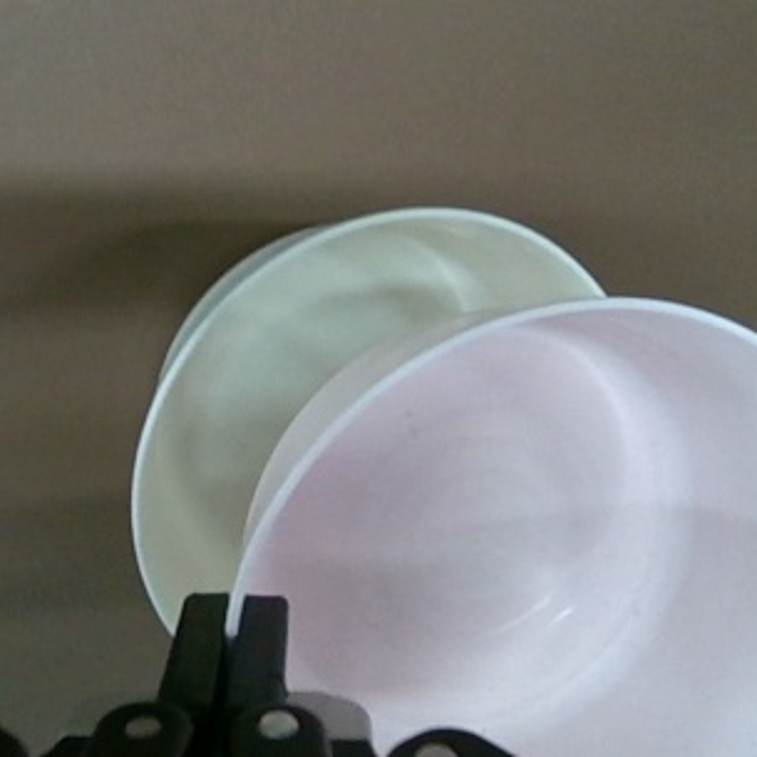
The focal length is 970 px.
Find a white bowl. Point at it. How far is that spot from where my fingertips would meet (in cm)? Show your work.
Where the fingertips would meet: at (232, 652), depth ≈ 16.4 cm
White bowl: at (331, 291), depth ≈ 23.8 cm
Ahead = object depth − fingertip depth = 23.8 − 16.4 = 7.4 cm
Right of the fingertips ≈ 2.0 cm
Down from the fingertips ≈ -6.2 cm
Distance = √(ahead² + right² + down²) = √(7.4² + 2.0² + (-6.2)²) = 9.9 cm
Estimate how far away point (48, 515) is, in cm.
23.6
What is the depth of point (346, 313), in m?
0.240
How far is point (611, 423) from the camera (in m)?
0.201
